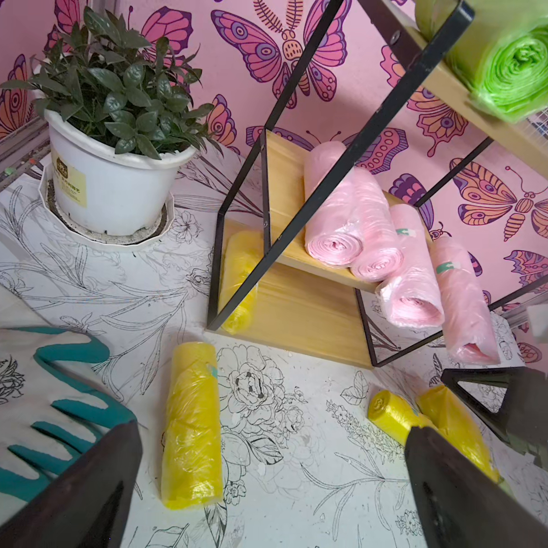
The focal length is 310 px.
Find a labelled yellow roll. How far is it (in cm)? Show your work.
Location: (392, 413)
Endpoints: (386, 433), (409, 404)
Size in the image = sqrt((409 - 386)**2 + (433 - 404)**2) = 37 px
Physical size ~ 5.0 cm
Distance from the camera = focal length * physical size / size in the image = 310 * 5.0 / 37 = 41.9 cm
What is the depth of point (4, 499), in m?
0.232
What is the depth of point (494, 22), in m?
0.165
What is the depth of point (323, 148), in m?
0.347
